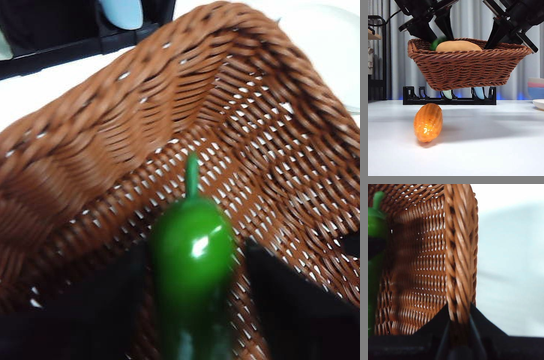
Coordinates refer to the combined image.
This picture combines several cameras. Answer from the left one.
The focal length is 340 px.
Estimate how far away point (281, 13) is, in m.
0.548
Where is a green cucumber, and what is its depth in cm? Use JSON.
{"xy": [190, 252], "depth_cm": 11.8}
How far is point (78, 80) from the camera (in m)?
0.409
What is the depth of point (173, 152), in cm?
25.1
